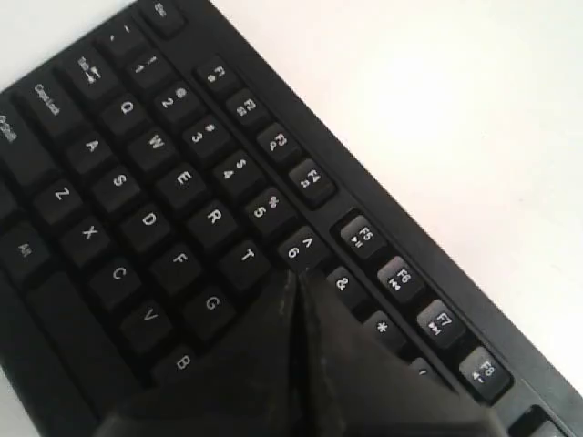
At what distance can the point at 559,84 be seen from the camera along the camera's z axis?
0.656ft

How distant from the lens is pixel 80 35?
0.20 meters

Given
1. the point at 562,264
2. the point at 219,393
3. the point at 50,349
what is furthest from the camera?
the point at 562,264

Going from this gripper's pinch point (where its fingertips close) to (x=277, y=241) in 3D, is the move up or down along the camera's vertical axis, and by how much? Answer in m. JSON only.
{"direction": "up", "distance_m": 0.019}

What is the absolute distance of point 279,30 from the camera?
0.673ft

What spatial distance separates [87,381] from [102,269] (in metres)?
0.04

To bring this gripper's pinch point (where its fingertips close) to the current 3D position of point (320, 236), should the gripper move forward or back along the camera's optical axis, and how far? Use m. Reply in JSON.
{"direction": "forward", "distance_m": 0.040}

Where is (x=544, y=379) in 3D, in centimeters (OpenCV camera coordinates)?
(8.2, 5.8, 14.7)

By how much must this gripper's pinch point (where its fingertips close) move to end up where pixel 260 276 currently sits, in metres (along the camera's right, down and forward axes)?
(-0.012, -0.008, 0.035)

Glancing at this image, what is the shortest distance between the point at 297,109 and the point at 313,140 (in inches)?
0.57

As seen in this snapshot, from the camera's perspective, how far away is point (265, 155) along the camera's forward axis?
16.8 centimetres

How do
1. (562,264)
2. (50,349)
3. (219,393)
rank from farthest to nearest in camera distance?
(562,264) > (50,349) > (219,393)

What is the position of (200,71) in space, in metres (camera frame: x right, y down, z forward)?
(-0.035, -0.051, 0.177)

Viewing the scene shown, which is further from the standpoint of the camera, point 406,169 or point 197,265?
point 406,169

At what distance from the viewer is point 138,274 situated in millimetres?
156

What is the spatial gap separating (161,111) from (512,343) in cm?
14.9

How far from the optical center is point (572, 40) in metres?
0.21

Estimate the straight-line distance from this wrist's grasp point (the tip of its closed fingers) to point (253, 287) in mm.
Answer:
37

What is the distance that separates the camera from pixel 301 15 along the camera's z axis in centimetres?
20.8

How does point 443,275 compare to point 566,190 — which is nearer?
point 443,275

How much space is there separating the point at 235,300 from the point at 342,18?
0.450 ft

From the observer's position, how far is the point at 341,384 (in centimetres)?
6.3

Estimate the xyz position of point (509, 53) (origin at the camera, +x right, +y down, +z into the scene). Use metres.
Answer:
(0.099, -0.066, 0.204)

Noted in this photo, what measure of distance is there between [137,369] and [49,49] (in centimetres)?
14.3

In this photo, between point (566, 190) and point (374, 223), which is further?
point (566, 190)

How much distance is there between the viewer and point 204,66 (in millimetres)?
178
